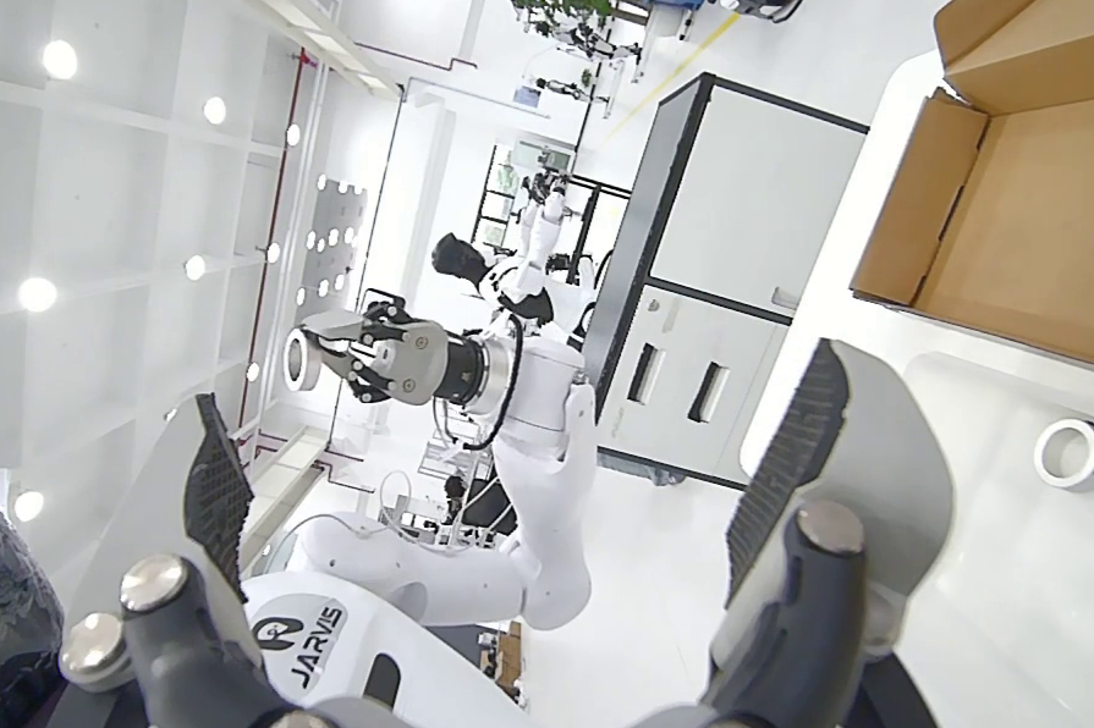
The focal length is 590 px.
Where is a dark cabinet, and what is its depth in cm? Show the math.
Location: (702, 291)
Edges: (646, 466), (770, 94)
Span in pixels = √((770 - 646)² + (466 - 94)²) = 392 px
Physical span ≈ 76.6 cm
Distance from the camera = focal length · physical span / span in pixels = 590 · 76.6 / 392 = 115.3 cm
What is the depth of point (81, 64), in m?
3.438
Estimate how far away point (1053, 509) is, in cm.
39.9
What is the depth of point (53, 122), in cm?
334.7
